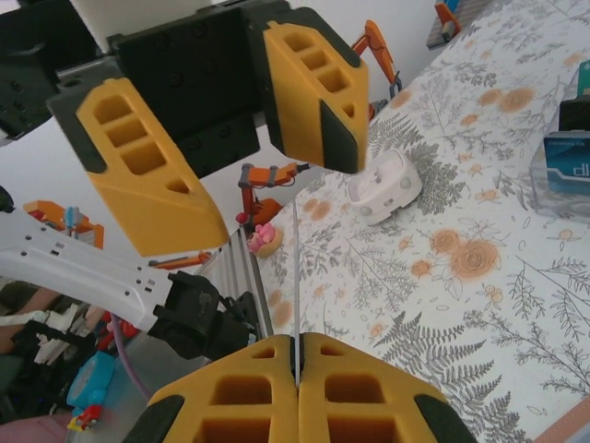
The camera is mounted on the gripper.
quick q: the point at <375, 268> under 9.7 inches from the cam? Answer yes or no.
No.
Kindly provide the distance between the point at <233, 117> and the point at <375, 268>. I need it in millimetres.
314 millimetres.
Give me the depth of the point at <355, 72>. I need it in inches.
5.2 inches.
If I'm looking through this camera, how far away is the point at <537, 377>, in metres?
0.263 metres.
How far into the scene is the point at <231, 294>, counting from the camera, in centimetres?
64.7 centimetres.
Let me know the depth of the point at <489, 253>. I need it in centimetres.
34.7 centimetres.
